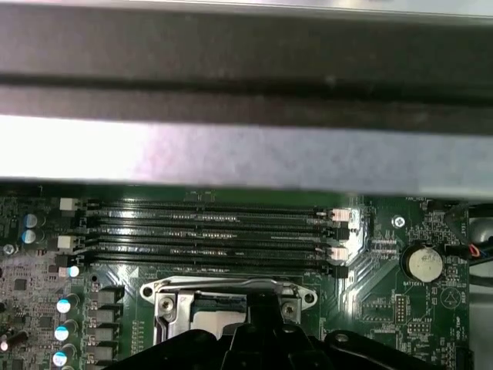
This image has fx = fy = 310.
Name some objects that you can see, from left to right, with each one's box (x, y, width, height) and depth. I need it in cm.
- green motherboard: [0, 186, 469, 184]; 16.5 cm
- silver metal bar: [0, 116, 493, 82]; 3.1 cm
- cylindrical capacitor: [21, 229, 24, 15]; 17.0 cm
- cylindrical capacitor: [23, 214, 23, 15]; 17.1 cm
- cylindrical capacitor: [52, 344, 24, 23]; 16.6 cm
- cylindrical capacitor: [55, 319, 23, 22]; 16.7 cm
- cylindrical capacitor: [56, 294, 24, 20]; 16.8 cm
- black memory slot: [82, 252, 246, 20]; 17.7 cm
- black memory slot: [84, 242, 241, 18]; 17.7 cm
- black memory slot: [86, 207, 234, 17]; 17.7 cm
- black memory slot: [90, 226, 234, 15]; 17.7 cm
- black memory slot: [92, 200, 225, 15]; 17.8 cm
- black memory slot: [98, 235, 221, 16]; 17.8 cm

